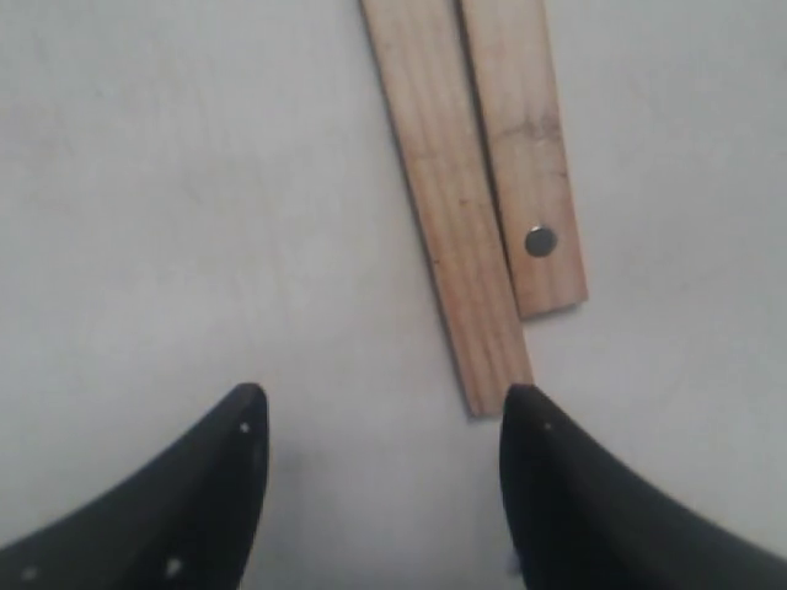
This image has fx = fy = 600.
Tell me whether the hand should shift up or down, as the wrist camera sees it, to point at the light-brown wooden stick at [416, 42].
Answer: Direction: up.
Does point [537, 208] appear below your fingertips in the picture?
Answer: No.
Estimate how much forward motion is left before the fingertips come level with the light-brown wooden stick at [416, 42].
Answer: 44 millimetres in the pointing direction.
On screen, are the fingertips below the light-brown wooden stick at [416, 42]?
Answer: Yes.
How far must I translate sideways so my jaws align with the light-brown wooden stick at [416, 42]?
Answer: 6 millimetres right.
